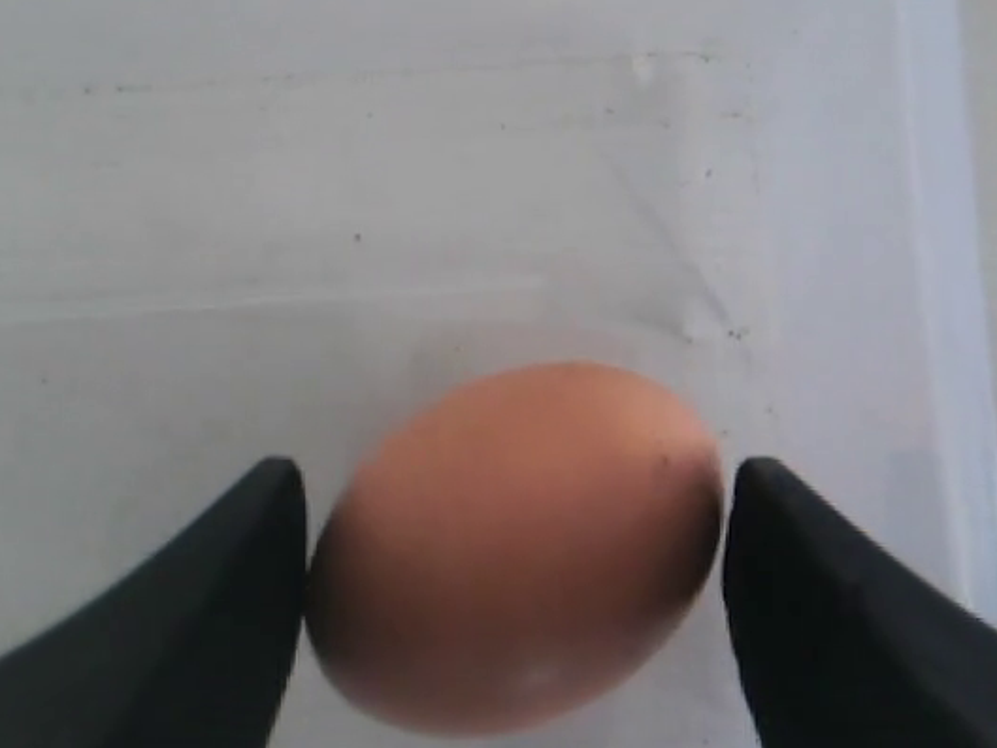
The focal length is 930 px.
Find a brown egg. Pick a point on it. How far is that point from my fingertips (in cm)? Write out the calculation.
Where the fingertips would meet: pixel (523, 521), depth ~ 12.0 cm
Brown egg: pixel (521, 545), depth ~ 10.3 cm
Forward = object depth - fingertip depth = 10.3 - 12.0 = -1.7 cm
Right of the fingertips ~ 0.0 cm
Down from the fingertips ~ -0.2 cm
Distance = sqrt(forward**2 + right**2 + down**2) = sqrt((-1.7)**2 + 0.0**2 + (-0.2)**2) = 1.7 cm
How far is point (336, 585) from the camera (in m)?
0.11
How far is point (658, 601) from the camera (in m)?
0.11
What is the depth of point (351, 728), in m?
0.15
